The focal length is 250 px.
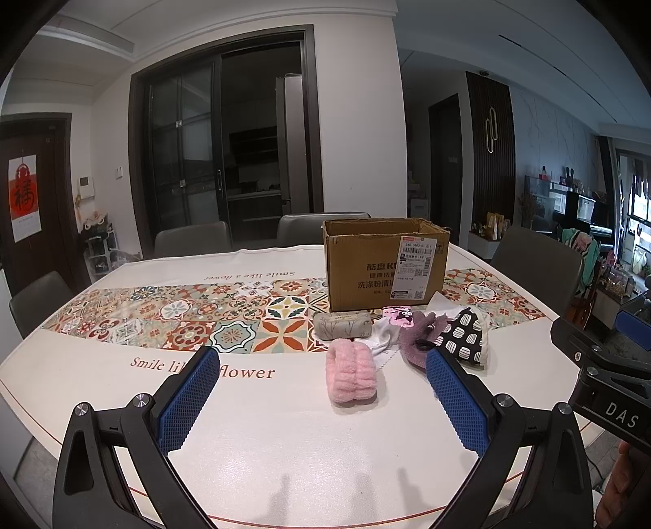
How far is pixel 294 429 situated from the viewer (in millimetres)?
244

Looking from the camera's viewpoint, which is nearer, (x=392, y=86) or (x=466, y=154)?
(x=392, y=86)

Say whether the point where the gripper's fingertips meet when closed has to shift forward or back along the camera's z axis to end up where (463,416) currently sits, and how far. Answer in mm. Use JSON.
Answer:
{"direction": "back", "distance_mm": 60}

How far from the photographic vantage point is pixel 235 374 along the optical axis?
0.328m

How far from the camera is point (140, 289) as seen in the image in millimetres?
626

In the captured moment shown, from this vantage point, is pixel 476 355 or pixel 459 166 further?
pixel 459 166

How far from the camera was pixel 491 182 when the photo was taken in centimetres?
221.1

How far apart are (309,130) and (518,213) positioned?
262.6 cm

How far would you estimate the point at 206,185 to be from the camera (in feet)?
5.449

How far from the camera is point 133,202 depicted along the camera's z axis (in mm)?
1548

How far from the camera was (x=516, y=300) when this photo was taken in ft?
1.497

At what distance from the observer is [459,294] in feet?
1.659

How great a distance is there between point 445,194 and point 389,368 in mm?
3393

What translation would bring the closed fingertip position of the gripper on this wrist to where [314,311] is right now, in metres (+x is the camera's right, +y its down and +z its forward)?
(-0.016, 0.033, 0.356)

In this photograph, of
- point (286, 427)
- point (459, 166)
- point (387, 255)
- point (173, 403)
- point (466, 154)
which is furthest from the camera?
point (459, 166)

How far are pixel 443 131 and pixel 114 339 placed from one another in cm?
378.1

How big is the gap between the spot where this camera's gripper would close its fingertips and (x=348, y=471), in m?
0.171

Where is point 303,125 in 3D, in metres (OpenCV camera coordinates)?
(-0.135, -1.056, 1.515)

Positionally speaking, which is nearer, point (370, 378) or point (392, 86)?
point (370, 378)

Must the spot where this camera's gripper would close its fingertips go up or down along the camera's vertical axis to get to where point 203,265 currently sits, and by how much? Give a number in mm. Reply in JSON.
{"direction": "up", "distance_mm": 73}

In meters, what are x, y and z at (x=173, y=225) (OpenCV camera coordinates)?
(-1.235, -0.424, 1.775)

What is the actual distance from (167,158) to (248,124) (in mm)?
2019

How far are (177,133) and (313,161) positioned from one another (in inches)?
44.50

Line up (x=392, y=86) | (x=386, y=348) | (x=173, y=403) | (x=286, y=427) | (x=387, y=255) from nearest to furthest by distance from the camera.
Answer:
(x=173, y=403)
(x=286, y=427)
(x=386, y=348)
(x=387, y=255)
(x=392, y=86)

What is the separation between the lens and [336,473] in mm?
191

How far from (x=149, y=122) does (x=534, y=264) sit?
251.7cm

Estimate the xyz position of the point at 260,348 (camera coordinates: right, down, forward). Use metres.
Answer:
(-0.100, 0.115, 0.385)
